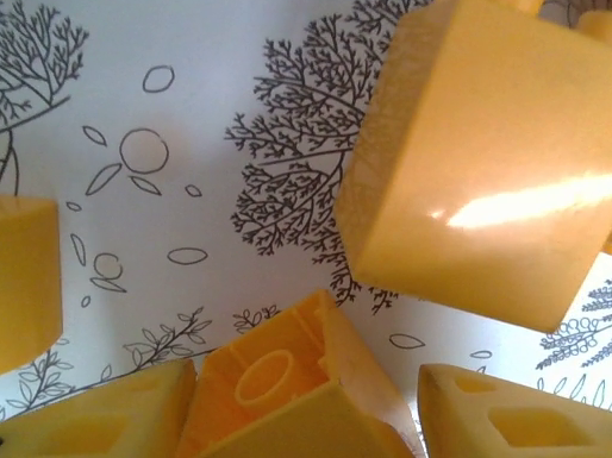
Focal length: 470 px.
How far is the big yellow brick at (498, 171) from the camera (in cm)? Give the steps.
Real size ≈ 3.7 cm
Edge pixels: (448, 305), (554, 25)
Apparent size = √((554 − 448)² + (305 − 25)²) = 299 px
Distance from the camera = focal length × real size / apparent size = 470 × 3.7 / 299 = 5.8 cm
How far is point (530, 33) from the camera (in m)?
0.054
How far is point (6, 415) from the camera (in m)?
0.106
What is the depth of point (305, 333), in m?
0.091
